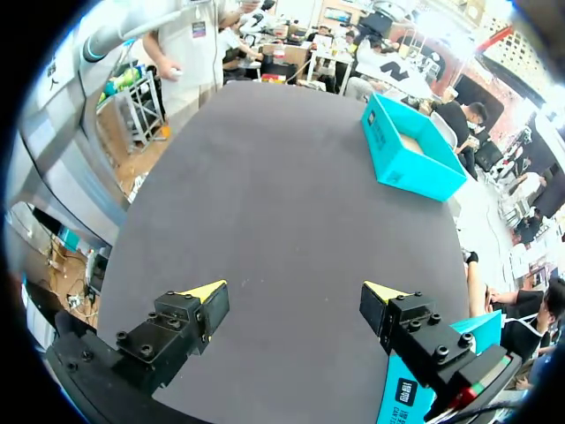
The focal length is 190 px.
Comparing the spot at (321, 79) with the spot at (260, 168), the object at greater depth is the spot at (321, 79).
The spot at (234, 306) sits 0.28 m from the camera.
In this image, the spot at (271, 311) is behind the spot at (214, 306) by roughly 0.20 m.
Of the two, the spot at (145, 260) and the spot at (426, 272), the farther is the spot at (426, 272).
